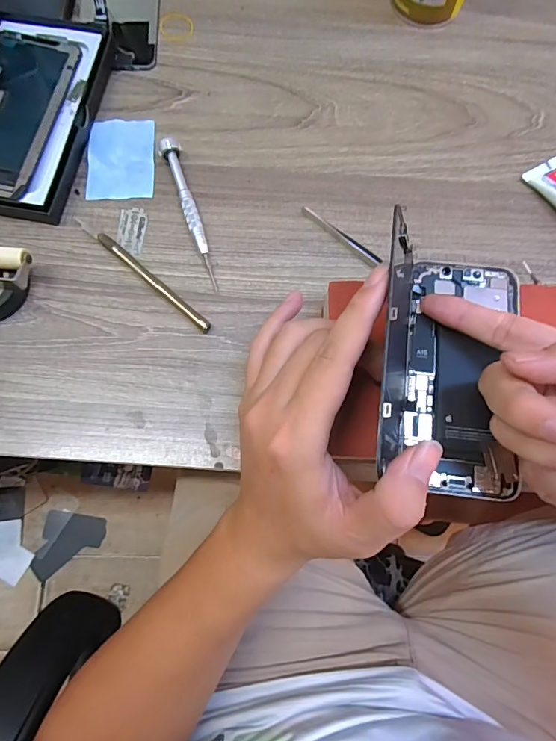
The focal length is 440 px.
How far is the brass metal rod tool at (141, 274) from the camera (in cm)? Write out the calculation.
Opposite edges: (75, 217), (209, 332)
Actual size parallel to the image plane ≈ 13.2 cm
Apparent size = √((209 − 75)² + (332 − 217)²) = 177 px
Depth = focal length × actual size / apparent size = 440 × 13.2 / 177 = 32.8 cm
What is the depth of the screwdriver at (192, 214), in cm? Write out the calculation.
Opposite edges: (161, 139), (218, 289)
Actual size parallel to the image plane ≈ 12.4 cm
Apparent size = √((218 − 161)² + (289 − 139)²) = 160 px
Depth = focal length × actual size / apparent size = 440 × 12.4 / 160 = 34.1 cm
